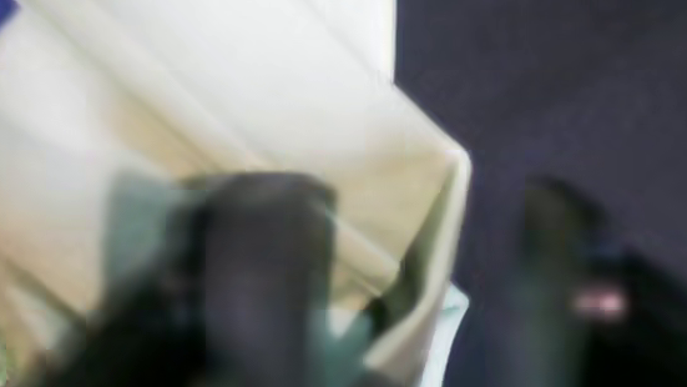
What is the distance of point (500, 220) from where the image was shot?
0.559 feet

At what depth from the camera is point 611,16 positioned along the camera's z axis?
16.7 centimetres

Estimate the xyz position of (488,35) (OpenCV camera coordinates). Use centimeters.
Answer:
(3.5, -3.7, 16.6)

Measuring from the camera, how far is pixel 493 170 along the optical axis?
0.556ft

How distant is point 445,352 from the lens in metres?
0.173

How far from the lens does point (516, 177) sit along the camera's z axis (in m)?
0.169

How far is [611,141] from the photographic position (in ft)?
0.555

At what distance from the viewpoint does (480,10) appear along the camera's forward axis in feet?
0.545

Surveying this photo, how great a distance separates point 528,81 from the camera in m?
0.167

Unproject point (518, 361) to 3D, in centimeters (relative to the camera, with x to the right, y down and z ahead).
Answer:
(4.6, 4.4, 17.4)

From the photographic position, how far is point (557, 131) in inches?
6.64

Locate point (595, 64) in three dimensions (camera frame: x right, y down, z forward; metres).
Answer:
(0.062, -0.031, 0.167)
